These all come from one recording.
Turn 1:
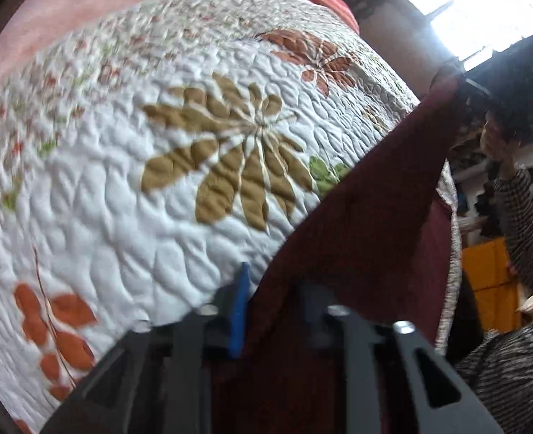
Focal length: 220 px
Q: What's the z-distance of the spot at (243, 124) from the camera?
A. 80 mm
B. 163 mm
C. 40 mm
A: B
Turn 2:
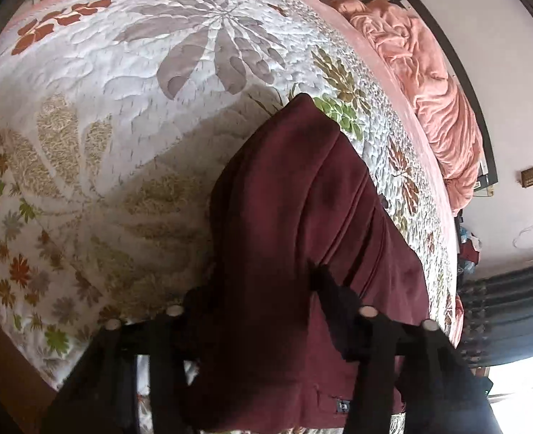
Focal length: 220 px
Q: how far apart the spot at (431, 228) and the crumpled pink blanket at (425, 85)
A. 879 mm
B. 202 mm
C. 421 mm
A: A
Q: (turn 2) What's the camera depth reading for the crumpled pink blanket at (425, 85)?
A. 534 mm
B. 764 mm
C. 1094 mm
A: B
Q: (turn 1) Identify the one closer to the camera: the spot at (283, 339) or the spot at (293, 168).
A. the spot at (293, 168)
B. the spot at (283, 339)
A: B
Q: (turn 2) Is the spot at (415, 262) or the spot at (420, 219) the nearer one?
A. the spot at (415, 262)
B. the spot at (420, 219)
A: A
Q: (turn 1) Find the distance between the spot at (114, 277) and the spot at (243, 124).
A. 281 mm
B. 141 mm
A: B
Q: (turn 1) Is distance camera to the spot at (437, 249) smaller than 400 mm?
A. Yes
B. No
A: A
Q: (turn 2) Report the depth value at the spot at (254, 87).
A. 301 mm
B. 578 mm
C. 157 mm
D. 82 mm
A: C
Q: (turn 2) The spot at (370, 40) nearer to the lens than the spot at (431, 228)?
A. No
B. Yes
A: A
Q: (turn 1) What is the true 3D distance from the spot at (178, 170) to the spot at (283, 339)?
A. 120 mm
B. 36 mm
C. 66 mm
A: A
